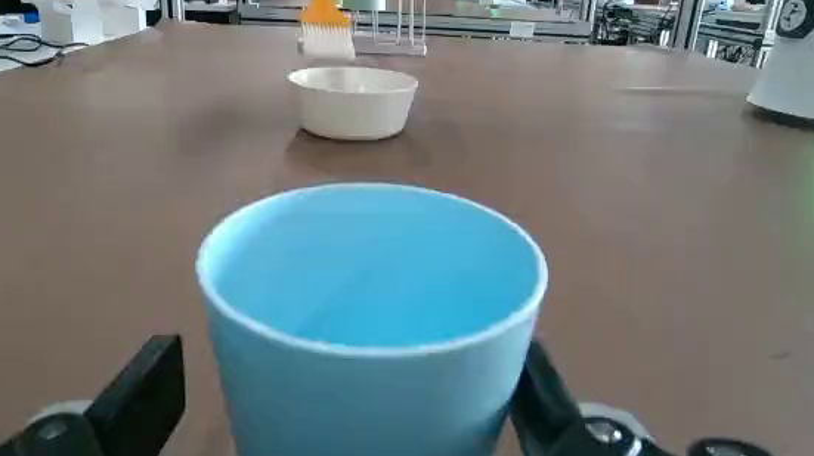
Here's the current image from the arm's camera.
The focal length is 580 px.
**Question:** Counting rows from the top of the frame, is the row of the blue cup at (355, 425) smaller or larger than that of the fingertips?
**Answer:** The row number is larger for the blue cup at (355, 425).

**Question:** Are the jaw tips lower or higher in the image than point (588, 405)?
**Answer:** In the image, the jaw tips appear higher than point (588, 405).

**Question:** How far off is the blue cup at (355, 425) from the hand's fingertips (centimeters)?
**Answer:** 5.4 cm, roughly.

